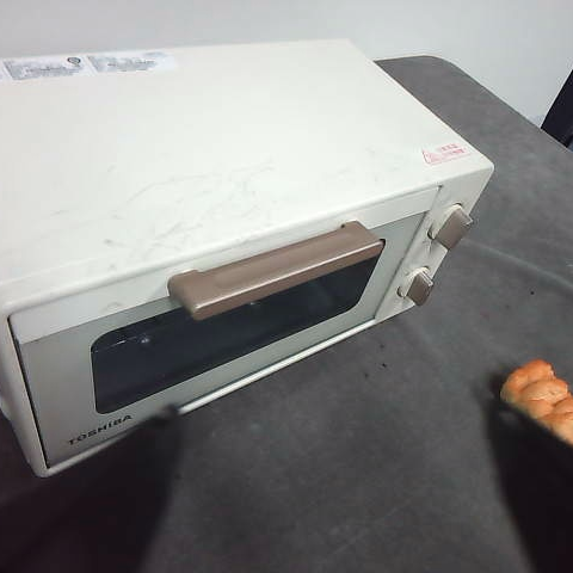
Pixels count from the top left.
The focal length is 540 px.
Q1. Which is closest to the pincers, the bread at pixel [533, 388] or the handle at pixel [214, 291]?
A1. It's the handle.

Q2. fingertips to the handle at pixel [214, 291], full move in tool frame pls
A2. Move 64 mm to the left, 30 mm down and 158 mm forward.

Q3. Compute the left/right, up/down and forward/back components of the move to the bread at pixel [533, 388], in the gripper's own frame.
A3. Using the gripper's own axes, the move from the fingertips to the bread at pixel [533, 388] is 177 mm to the right, 187 mm down and 323 mm forward.

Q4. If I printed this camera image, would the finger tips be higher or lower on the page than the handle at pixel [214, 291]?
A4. In the camera image, the finger tips appear lower than the handle at pixel [214, 291].

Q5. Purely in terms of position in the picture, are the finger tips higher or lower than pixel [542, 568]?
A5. The finger tips are higher in the picture.

